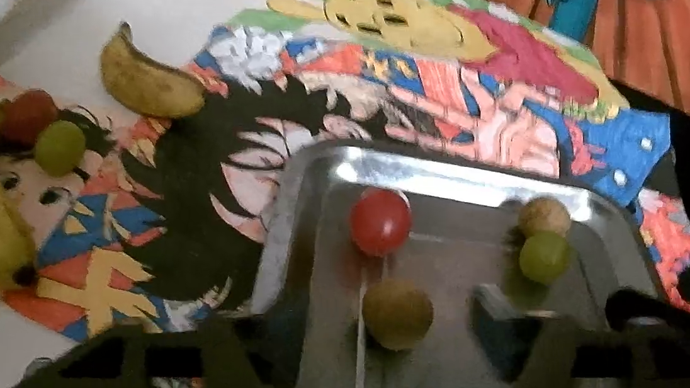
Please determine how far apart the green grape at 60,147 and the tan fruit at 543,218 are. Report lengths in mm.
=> Roughly 243 mm.
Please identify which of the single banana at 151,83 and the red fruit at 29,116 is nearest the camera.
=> The red fruit, it seems.
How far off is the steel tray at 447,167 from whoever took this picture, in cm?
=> It's about 25.6 cm away.
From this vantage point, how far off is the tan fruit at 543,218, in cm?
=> About 22.5 cm from the camera.
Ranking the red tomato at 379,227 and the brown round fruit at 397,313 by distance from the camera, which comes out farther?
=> The farther one is the red tomato.
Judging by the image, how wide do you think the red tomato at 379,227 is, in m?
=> I'd estimate 0.027 m.
